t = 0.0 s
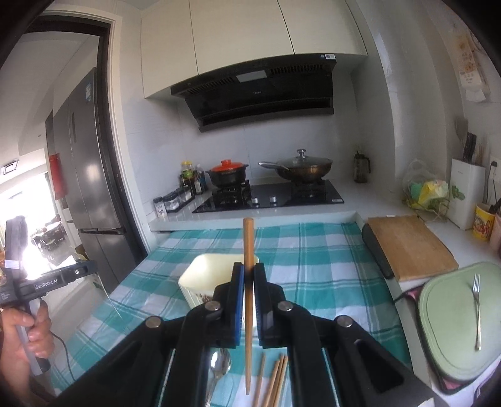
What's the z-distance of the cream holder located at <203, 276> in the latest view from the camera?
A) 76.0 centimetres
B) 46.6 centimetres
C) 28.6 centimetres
B)
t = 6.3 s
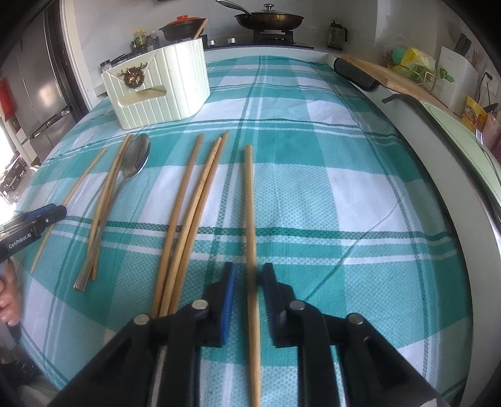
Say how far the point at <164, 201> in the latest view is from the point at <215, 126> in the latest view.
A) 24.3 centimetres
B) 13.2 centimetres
B)
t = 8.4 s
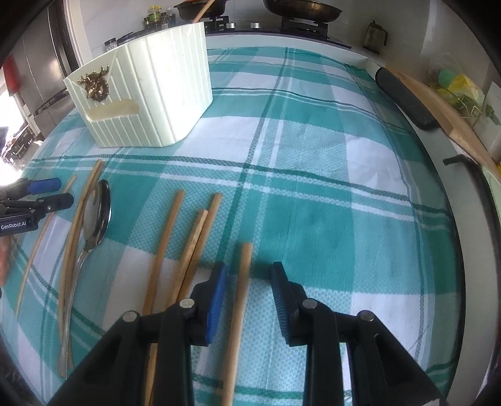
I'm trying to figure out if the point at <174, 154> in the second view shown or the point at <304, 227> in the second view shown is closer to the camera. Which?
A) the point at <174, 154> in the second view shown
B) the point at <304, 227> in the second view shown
B)
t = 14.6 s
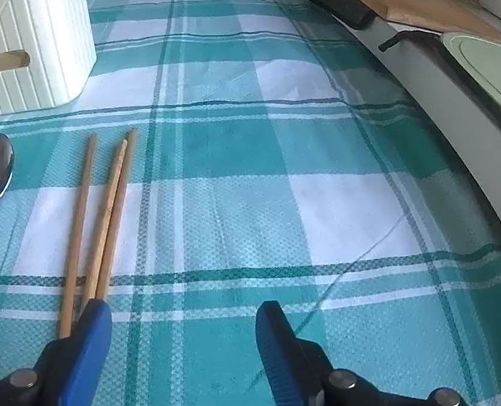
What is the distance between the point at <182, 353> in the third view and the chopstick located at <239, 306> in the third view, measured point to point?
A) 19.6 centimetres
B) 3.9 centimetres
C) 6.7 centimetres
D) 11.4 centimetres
C)
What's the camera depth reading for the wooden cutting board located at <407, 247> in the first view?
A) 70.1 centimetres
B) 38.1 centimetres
B)
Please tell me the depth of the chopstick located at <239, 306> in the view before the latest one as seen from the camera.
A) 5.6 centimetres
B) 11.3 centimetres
B)
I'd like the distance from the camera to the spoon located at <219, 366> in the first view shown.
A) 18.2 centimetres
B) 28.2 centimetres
B)
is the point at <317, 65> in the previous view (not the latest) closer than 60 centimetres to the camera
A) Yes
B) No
A)
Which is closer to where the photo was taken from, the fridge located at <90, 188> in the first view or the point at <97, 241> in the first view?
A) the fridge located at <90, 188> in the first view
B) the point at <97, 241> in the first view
A)
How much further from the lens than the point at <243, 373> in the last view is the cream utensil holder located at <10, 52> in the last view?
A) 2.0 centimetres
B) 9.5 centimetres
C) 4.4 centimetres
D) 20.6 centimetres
B)
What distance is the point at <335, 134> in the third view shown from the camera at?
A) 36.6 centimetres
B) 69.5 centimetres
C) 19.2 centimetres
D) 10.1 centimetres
C)
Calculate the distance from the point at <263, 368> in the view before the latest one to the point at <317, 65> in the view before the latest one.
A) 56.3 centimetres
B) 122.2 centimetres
A)
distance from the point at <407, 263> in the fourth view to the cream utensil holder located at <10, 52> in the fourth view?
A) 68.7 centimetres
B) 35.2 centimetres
B)
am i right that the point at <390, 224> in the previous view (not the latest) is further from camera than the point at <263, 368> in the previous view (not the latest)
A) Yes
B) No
A)
